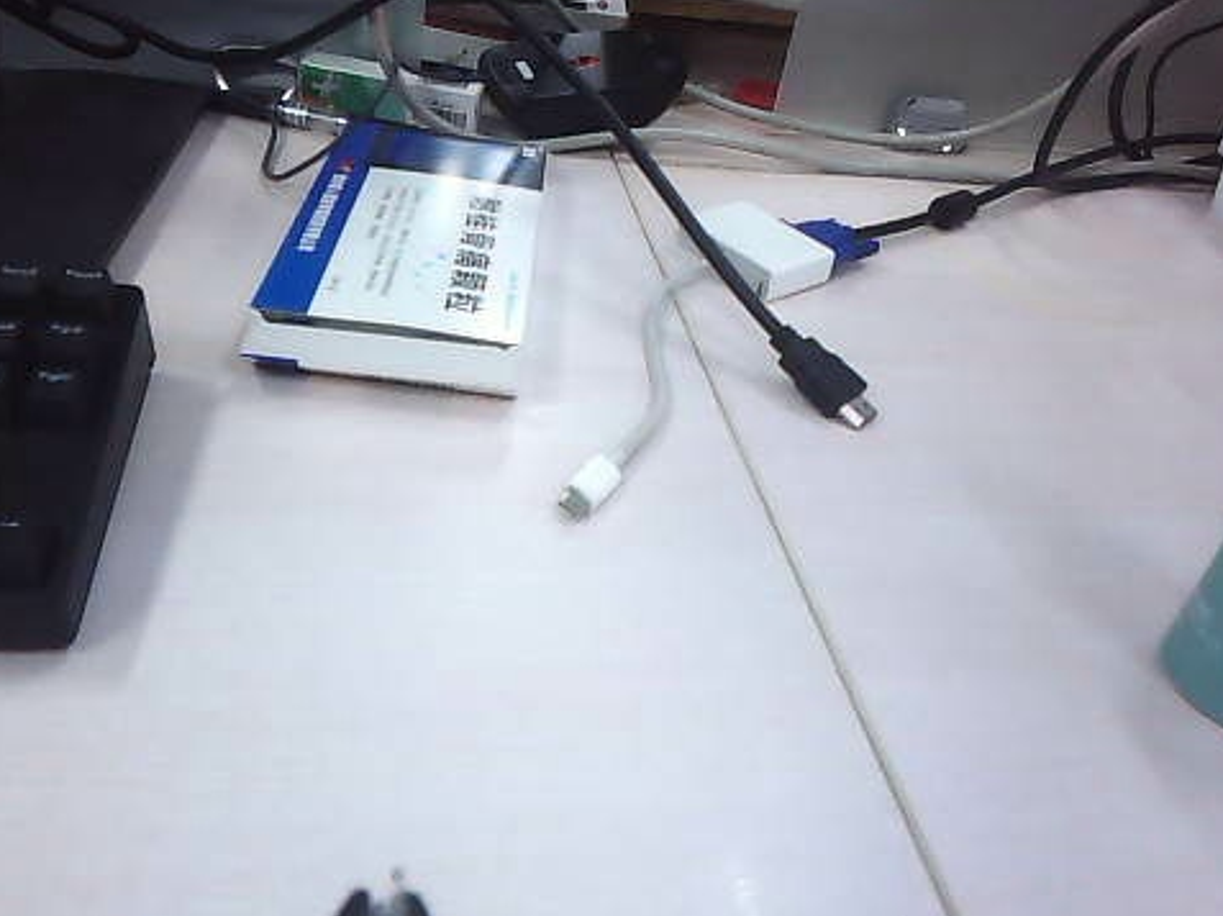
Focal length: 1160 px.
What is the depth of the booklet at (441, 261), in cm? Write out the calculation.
Physical span ≈ 9.7 cm
Edge pixels: (283, 237), (532, 275)
Apparent span = √((532 - 283)² + (275 - 237)²) = 252 px
Depth = focal length × physical span / apparent span = 1160 × 9.7 / 252 = 44.7 cm
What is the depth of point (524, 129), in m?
0.585
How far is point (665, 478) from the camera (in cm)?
38.0
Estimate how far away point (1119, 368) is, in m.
0.463
